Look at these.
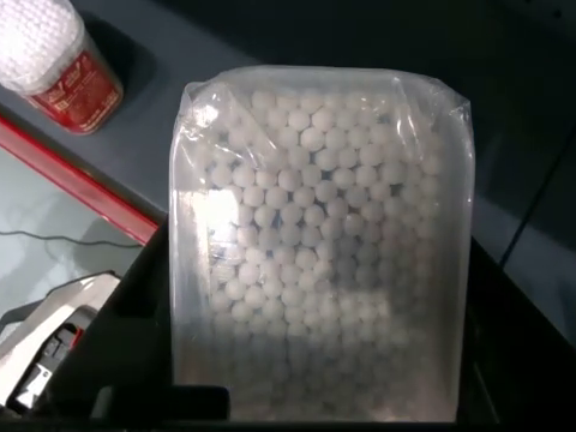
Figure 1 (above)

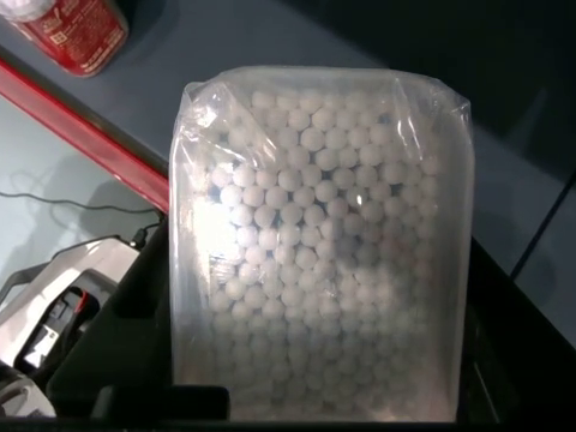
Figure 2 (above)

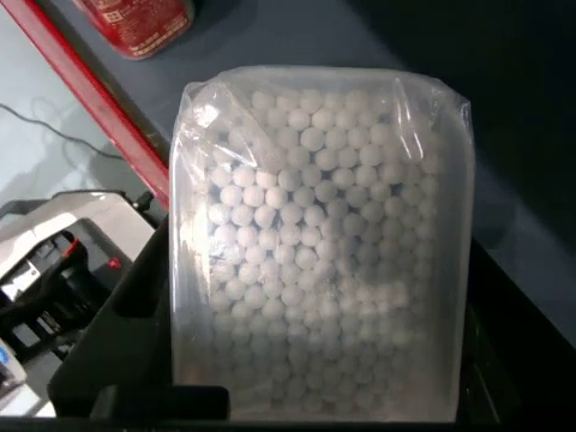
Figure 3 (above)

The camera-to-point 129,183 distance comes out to 113.9 centimeters.
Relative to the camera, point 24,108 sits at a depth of 113.8 centimeters.
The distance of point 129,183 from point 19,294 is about 40.5 centimeters.
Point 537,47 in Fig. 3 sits 24.0 centimeters from the camera.
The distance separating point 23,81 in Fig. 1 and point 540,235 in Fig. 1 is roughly 34.9 centimeters.
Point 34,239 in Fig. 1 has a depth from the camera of 118.0 centimeters.
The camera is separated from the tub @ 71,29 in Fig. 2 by 21.3 centimeters.
